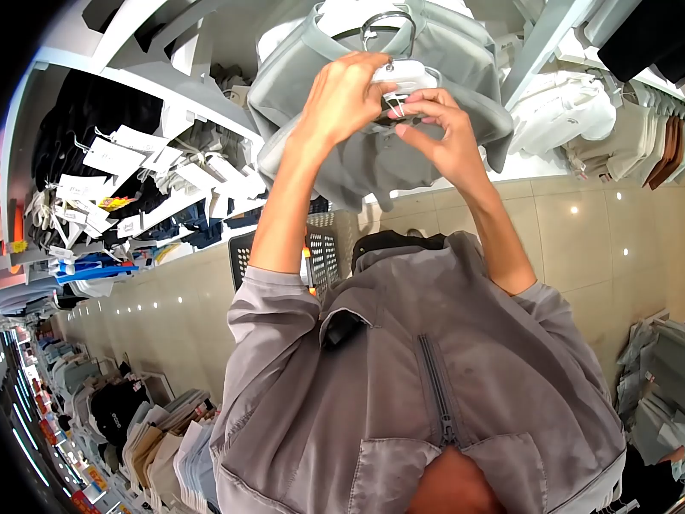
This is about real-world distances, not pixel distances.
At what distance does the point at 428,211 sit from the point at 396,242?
2.790 feet

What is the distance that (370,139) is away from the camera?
1.366 feet

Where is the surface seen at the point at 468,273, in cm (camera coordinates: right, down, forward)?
(20.3, 2.6, 39.3)

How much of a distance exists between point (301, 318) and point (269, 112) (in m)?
0.376

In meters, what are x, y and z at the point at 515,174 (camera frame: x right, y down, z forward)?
(0.904, -0.460, 1.141)

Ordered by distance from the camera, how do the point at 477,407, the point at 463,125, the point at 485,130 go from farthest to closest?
the point at 485,130
the point at 463,125
the point at 477,407

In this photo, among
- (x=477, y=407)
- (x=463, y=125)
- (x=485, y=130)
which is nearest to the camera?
(x=477, y=407)

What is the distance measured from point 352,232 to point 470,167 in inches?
49.70

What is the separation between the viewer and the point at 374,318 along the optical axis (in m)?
0.334

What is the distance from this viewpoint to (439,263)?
1.313ft

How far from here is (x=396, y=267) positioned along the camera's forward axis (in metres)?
0.415

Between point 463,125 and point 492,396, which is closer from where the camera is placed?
point 492,396

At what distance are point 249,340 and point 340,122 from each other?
0.838 feet

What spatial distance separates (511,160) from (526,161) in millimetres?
91

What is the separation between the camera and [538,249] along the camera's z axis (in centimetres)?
121.0

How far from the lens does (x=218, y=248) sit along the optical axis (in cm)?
181.1

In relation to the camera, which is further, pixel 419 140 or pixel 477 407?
pixel 419 140

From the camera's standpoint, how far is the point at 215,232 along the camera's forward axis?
154.5cm

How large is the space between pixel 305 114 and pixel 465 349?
0.989 ft

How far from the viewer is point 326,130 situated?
24.1 centimetres

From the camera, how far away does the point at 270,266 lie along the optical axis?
29.5 cm

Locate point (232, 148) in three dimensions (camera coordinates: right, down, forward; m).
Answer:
(-0.324, -0.310, 0.671)
